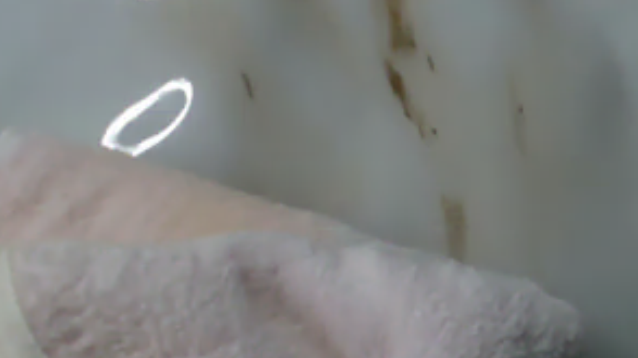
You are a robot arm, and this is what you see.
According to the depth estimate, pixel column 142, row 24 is 32.7 centimeters from the camera.
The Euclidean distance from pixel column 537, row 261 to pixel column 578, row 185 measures 2.7 centimeters.
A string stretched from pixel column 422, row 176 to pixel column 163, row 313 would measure 12.1 centimeters.
